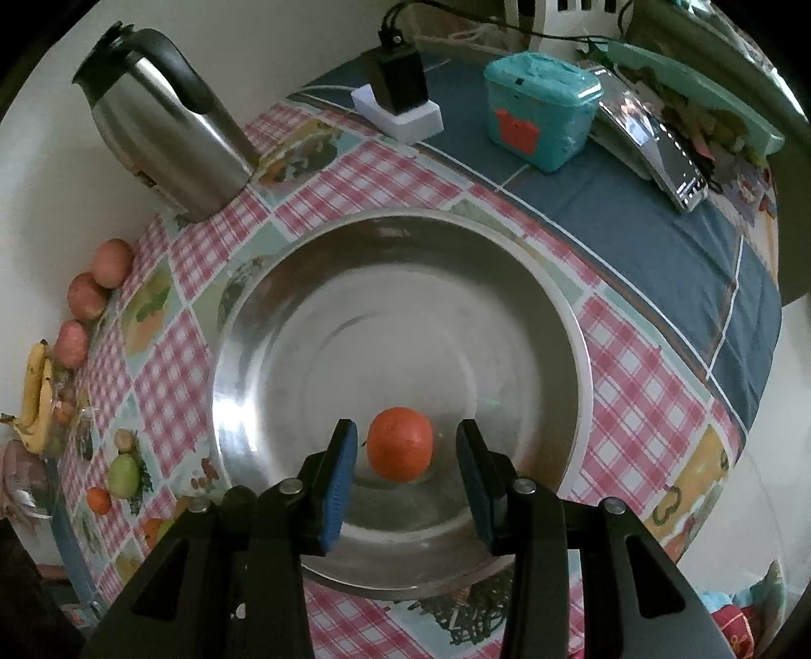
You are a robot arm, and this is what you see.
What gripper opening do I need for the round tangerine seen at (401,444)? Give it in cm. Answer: Close to 3.4 centimetres.
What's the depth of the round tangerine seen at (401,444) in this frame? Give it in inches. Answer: Depth: 5.6 inches.
